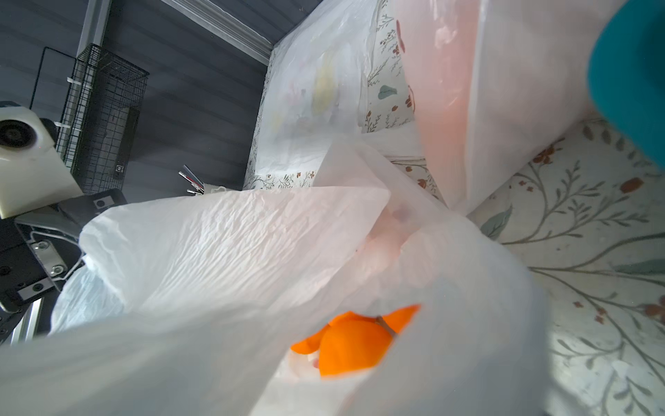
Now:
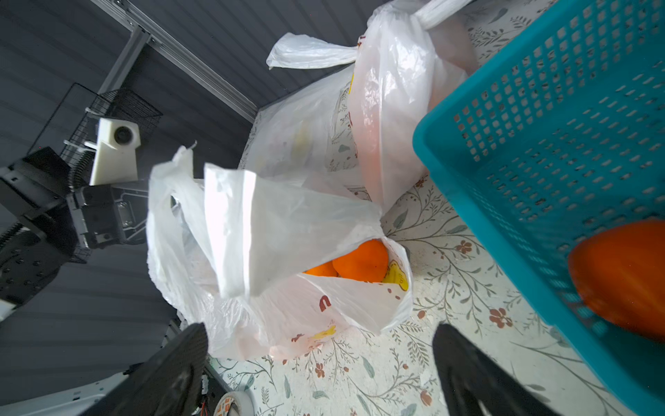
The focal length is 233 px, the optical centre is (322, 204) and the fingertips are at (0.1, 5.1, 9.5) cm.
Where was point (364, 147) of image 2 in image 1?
[432, 98]
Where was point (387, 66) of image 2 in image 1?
out of view
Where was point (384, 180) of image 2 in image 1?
[473, 158]
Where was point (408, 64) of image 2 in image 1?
out of view
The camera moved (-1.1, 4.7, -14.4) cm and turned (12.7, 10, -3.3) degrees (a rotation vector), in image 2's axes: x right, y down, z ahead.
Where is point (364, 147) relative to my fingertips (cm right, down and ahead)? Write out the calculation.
In image 1: (432, 98)
Lens distortion: small
With the camera's turn undone = (432, 98) rotated by (-12.7, -10, 3.3) degrees = (384, 164)
Disparity in x = 384 − 364 = 20 px
Pixels from centre = 384 − 322 = 62 px
Depth = (focal length × move right − pixels from centre × move ahead) / disparity = (233 × (-1.1) − 62 × (-14.4)) / 20 = (-256.3 − (-892.8)) / 20 = 636.5 / 20 = 31.8 cm
Right of the camera ≈ 5.7 cm
Down from the camera ≈ -7.2 cm
From the fingertips = (right, down, depth) − fingertips = (5.7, -7.2, 31.8) − (0.1, 5.1, 9.5) = (5.6, -12.3, 22.3) cm
If I closed now, would that point be between the fingertips? no
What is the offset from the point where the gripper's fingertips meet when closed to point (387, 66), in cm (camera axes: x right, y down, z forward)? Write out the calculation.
In image 1: out of view, so can't triangulate
Estimated depth ≈ 25.9 cm
Right of the camera ≈ 7.2 cm
Down from the camera ≈ -14.3 cm
From the fingertips = (right, down, depth) − fingertips = (7.2, -14.3, 25.9) − (0.1, 5.1, 9.5) = (7.1, -19.4, 16.4) cm
If I closed now, would that point be between the fingertips? no
